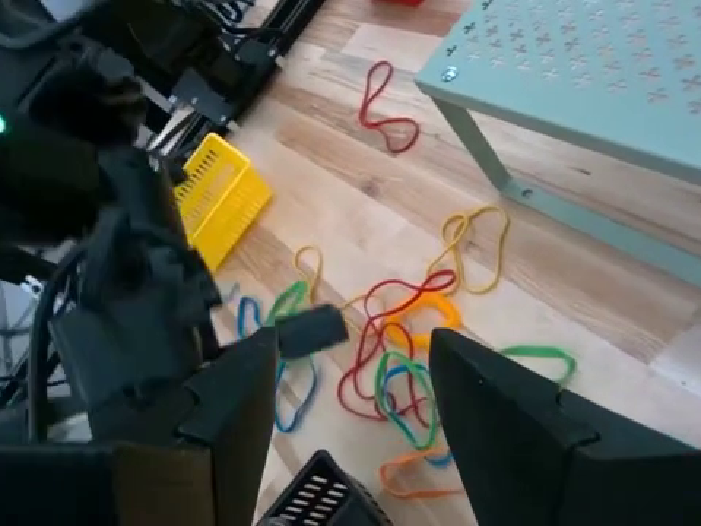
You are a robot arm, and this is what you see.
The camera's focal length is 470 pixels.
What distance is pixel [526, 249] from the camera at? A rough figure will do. roughly 0.35 m
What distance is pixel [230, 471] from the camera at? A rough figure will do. roughly 0.07 m
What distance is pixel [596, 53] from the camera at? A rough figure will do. roughly 0.22 m
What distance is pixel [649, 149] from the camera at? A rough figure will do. roughly 0.19 m
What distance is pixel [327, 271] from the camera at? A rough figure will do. roughly 0.44 m
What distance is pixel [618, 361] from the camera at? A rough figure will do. roughly 0.29 m
